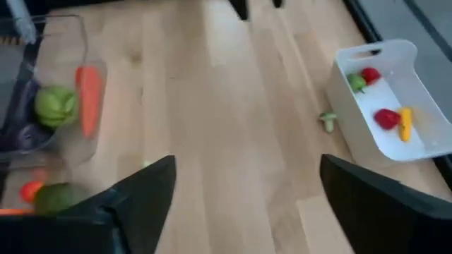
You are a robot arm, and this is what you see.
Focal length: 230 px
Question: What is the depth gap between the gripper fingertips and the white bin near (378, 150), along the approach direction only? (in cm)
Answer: 18.7 cm

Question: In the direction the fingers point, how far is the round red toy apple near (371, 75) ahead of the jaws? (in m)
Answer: 0.337 m

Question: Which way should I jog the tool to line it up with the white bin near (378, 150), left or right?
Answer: right

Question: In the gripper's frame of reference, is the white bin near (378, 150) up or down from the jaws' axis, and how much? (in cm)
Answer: 8.3 cm down

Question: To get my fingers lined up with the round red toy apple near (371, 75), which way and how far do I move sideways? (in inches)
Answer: 10.1 in right

